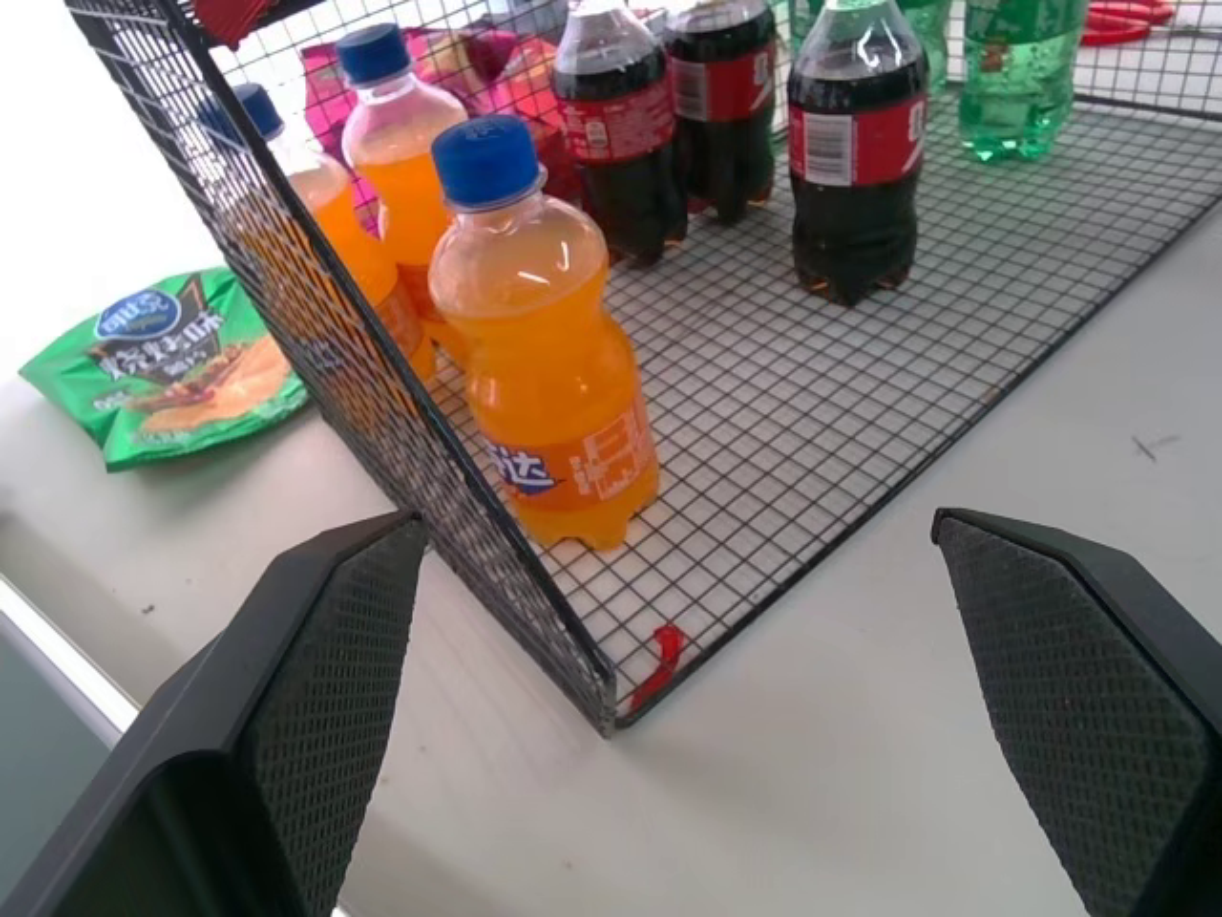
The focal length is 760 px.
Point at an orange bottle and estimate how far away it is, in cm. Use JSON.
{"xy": [520, 262], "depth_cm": 23.9}
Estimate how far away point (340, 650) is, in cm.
7.5
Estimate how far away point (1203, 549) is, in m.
0.25
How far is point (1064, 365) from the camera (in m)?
0.32
